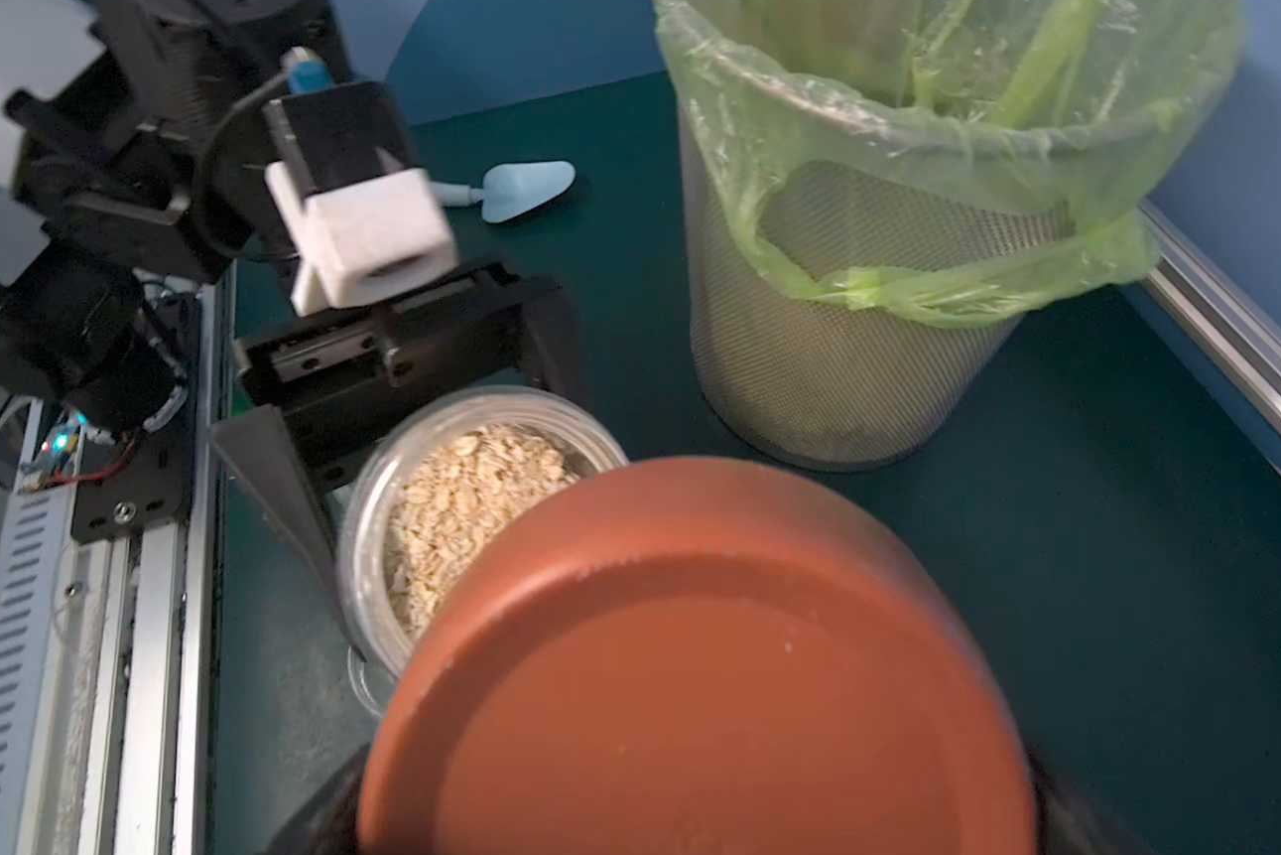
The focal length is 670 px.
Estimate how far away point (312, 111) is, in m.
0.167
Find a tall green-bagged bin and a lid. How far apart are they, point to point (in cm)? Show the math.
Tall green-bagged bin: pixel (948, 28), depth ≈ 41.8 cm
Lid: pixel (697, 822), depth ≈ 7.7 cm
Difference in the image plane ≈ 31.4 cm
Depth difference = 41.8 - 7.7 = 34.1 cm
Distance = √(difference in the image plane² + depth difference²) = √(31.4² + 34.1²) = 46.4 cm
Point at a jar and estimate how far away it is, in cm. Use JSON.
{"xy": [471, 408], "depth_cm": 19.6}
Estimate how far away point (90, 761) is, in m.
0.391
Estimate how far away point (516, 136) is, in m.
0.707
